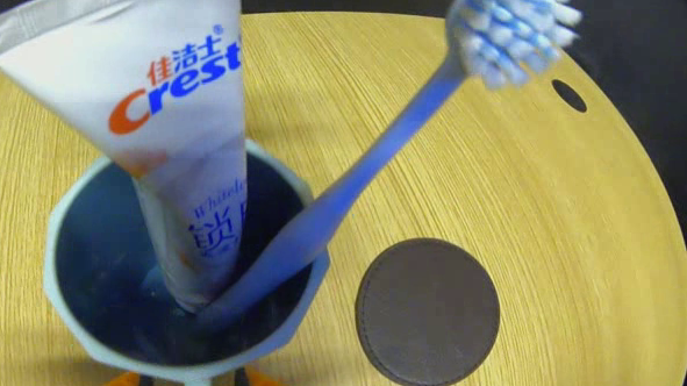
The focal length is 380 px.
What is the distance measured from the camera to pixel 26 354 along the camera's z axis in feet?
0.516

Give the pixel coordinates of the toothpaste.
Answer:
[162,123]

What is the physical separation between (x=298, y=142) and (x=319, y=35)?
0.161 m

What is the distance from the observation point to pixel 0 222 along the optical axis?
195mm

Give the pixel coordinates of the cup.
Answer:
(92,251)

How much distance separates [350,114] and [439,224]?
0.440ft

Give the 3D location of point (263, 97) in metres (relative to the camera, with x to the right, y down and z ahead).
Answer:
(-0.067, -0.097, 0.318)

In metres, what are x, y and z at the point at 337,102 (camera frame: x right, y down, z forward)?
(-0.001, -0.093, 0.339)

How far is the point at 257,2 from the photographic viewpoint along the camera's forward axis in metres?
0.317

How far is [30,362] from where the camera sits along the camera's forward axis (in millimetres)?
156

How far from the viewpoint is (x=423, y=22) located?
449 millimetres

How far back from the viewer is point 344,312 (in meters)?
0.250

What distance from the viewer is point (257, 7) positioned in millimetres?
326

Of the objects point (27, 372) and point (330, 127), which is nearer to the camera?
point (27, 372)

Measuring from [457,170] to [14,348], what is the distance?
40.9 cm

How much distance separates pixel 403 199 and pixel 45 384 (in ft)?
1.035

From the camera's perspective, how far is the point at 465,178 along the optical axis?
354 mm

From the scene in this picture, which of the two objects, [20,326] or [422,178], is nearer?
[20,326]

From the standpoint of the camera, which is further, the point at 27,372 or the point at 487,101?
the point at 487,101
